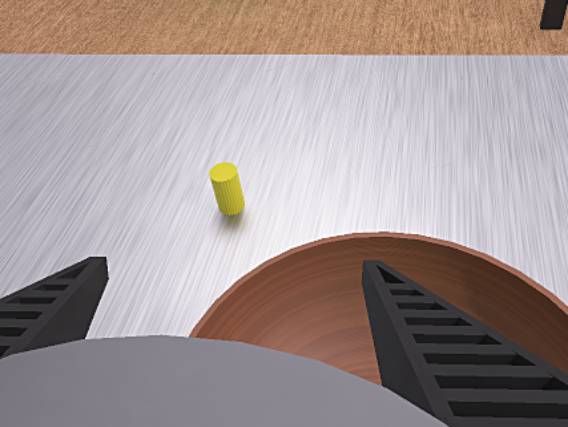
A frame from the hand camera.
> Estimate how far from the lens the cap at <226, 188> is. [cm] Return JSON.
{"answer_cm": 33.7}
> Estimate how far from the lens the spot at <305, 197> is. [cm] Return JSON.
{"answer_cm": 35.8}
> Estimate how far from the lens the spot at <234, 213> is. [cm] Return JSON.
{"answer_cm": 35.4}
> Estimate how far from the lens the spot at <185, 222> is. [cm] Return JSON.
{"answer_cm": 35.4}
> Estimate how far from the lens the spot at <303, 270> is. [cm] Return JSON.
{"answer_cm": 26.6}
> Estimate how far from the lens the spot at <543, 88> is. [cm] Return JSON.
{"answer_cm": 40.5}
